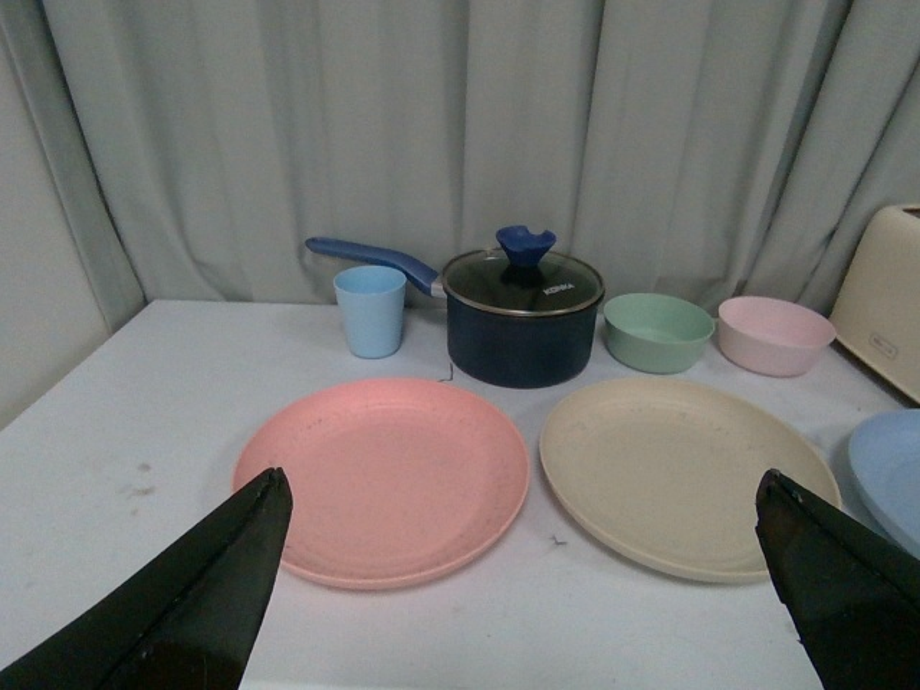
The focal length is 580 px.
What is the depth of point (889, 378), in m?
0.591
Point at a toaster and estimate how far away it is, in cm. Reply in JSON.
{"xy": [877, 308], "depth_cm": 60.5}
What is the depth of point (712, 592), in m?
0.378
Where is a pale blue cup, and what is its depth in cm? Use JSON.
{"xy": [368, 291], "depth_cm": 63.5}
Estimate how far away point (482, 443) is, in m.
0.488
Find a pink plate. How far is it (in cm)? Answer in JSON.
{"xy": [407, 470], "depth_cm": 46.9}
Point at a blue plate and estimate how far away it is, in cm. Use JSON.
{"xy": [886, 439], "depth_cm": 49.9}
